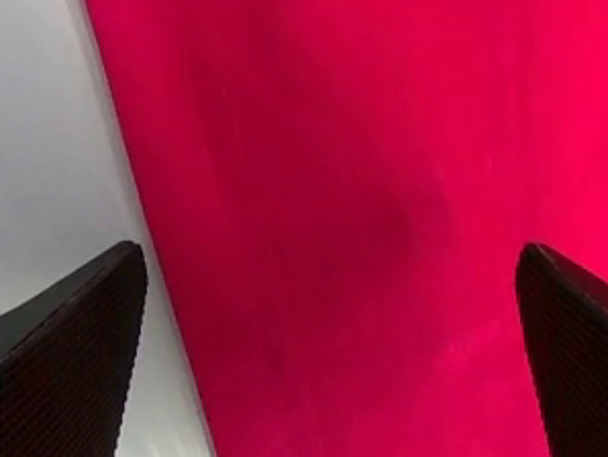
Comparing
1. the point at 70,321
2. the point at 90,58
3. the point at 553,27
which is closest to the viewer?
the point at 70,321

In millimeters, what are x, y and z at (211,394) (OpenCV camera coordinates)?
(-18, 33, 166)

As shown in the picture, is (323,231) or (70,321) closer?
(70,321)

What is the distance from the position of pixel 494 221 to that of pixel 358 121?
3.9cm

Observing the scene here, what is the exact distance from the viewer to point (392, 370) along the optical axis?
0.571ft

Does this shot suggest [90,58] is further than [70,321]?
Yes

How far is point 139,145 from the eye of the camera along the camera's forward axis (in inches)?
6.10

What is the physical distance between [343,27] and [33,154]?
0.065 metres

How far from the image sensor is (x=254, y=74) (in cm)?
15.8

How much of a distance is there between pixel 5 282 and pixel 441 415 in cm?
9.5

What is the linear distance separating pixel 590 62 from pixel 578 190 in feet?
0.097

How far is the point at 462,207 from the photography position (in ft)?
0.568

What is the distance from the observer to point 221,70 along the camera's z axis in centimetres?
15.7

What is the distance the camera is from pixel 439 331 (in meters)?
0.175

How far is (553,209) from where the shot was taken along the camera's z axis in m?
0.179

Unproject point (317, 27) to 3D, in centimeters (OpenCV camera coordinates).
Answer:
(0.3, -4.1, 16.0)

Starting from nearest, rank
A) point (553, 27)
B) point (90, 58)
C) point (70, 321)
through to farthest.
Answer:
point (70, 321), point (90, 58), point (553, 27)

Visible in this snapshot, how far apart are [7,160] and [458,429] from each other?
0.361 ft

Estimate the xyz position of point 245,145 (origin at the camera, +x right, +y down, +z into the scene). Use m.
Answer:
(-0.011, -0.017, 0.160)

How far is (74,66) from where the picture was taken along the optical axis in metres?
0.152

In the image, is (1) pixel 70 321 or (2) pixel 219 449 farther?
(2) pixel 219 449

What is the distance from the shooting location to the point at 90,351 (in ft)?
0.398
